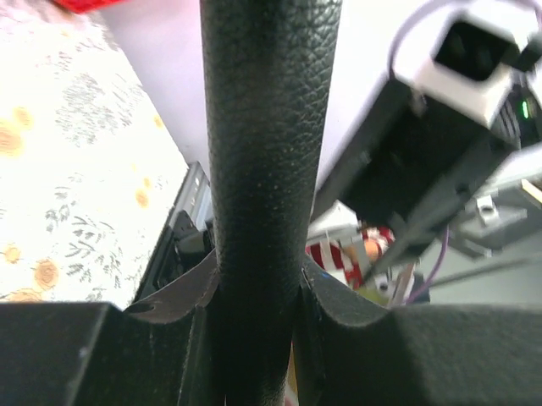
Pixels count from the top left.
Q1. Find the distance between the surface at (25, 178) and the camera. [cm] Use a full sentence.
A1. Measured from the camera, the surface at (25, 178) is 33.6 cm away.

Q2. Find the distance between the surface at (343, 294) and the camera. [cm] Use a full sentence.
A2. Measured from the camera, the surface at (343, 294) is 8.4 cm away.

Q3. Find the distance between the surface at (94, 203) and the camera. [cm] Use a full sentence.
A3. Measured from the camera, the surface at (94, 203) is 42.1 cm away.

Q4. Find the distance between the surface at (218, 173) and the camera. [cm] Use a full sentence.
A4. Measured from the camera, the surface at (218, 173) is 7.4 cm away.

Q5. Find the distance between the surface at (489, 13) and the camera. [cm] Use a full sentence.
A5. Measured from the camera, the surface at (489, 13) is 18.6 cm away.

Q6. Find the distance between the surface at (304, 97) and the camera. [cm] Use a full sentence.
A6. Measured from the camera, the surface at (304, 97) is 6.4 cm away.

